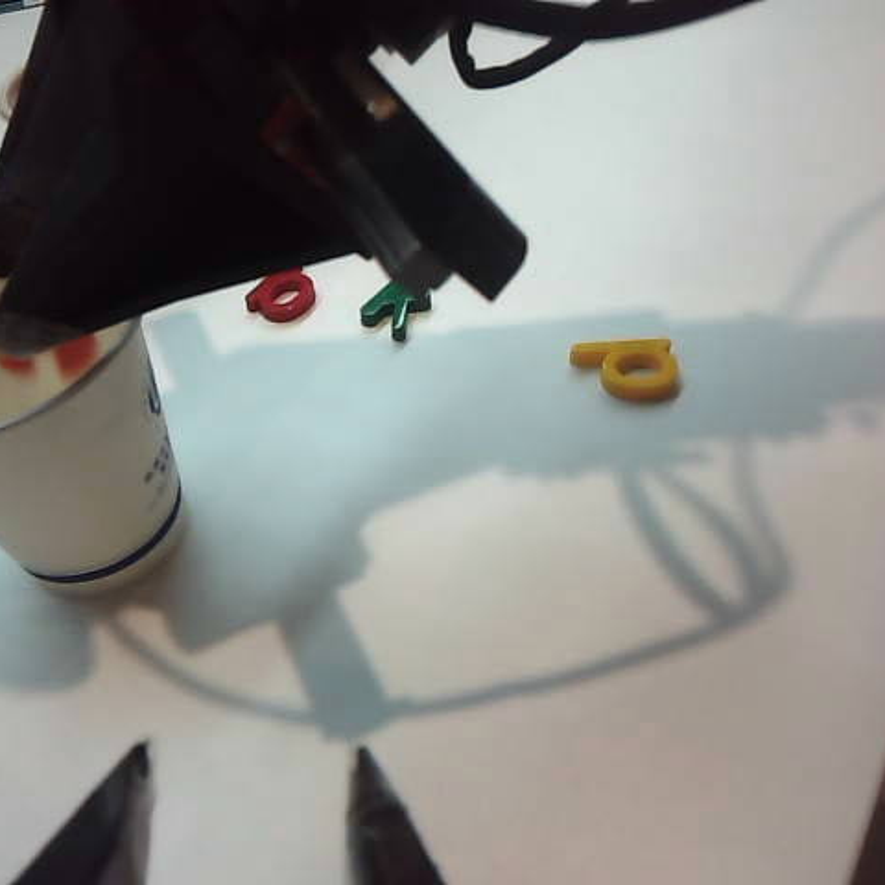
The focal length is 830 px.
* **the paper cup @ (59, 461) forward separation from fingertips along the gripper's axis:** 4.1 in
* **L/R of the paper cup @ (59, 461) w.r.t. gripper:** left
